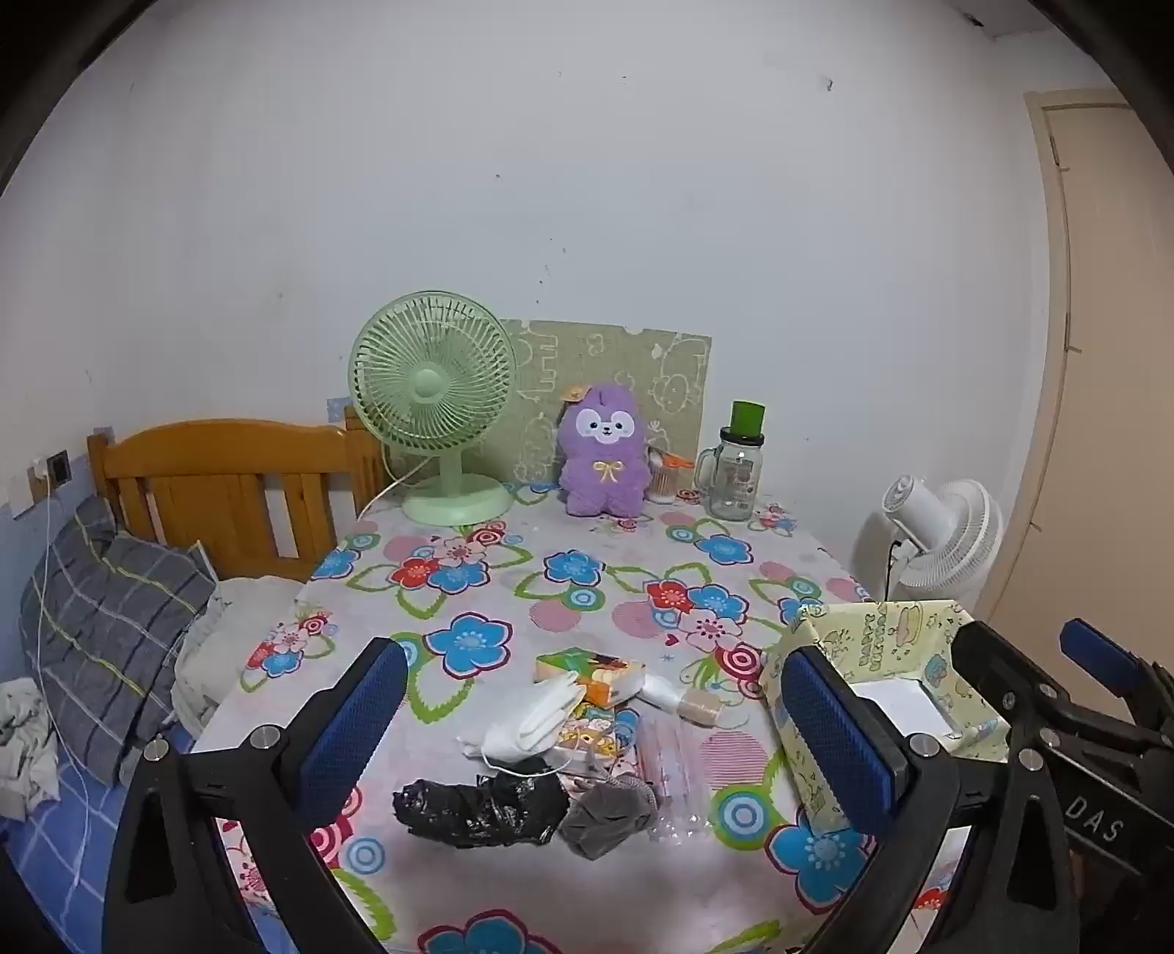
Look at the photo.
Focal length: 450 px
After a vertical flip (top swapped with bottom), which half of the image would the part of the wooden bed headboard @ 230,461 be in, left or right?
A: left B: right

A: left

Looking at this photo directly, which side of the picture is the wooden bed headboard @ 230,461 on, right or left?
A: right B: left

B: left

